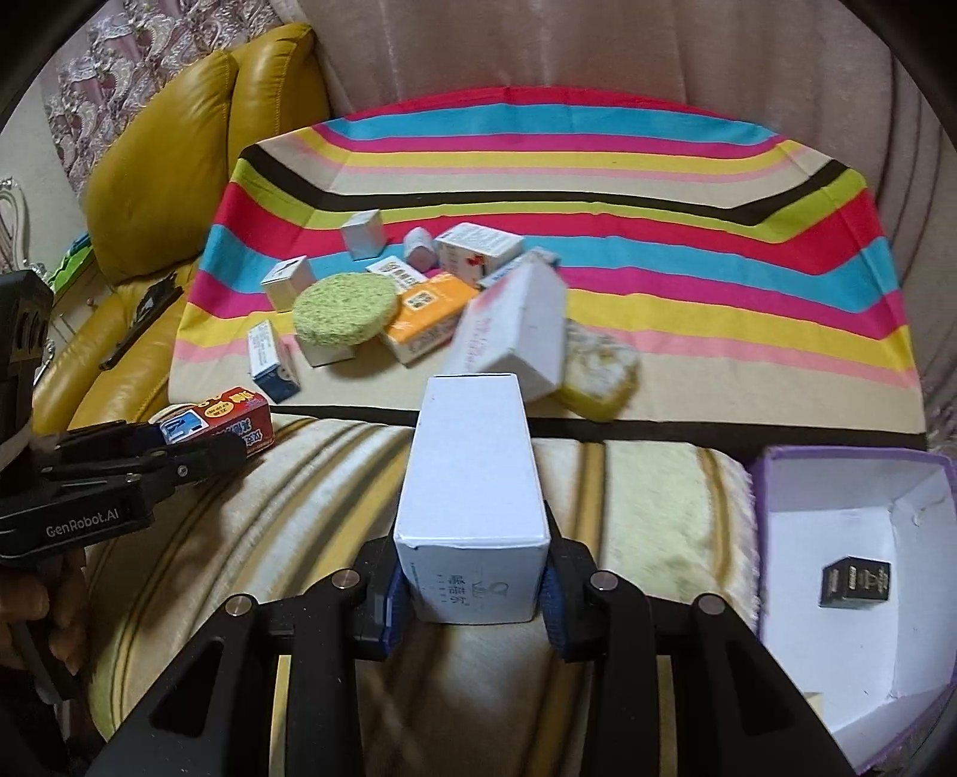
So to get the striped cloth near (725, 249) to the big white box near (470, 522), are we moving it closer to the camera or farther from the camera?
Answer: Closer
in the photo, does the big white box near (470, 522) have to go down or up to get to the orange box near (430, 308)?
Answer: Up
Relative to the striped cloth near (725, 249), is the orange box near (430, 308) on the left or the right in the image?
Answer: Left
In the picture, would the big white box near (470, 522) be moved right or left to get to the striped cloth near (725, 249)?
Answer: Right
